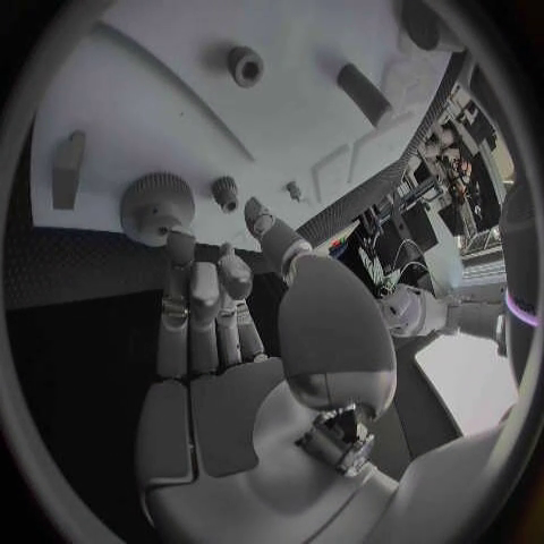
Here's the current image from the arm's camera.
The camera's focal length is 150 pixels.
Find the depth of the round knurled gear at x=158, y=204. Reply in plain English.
8.5 cm.
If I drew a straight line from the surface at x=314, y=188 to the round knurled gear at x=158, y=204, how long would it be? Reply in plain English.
I'd say 20.1 cm.
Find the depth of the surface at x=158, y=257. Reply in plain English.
The depth is 16.7 cm.
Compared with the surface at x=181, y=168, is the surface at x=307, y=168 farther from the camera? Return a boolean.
True
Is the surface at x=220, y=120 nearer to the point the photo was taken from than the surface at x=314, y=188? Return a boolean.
True
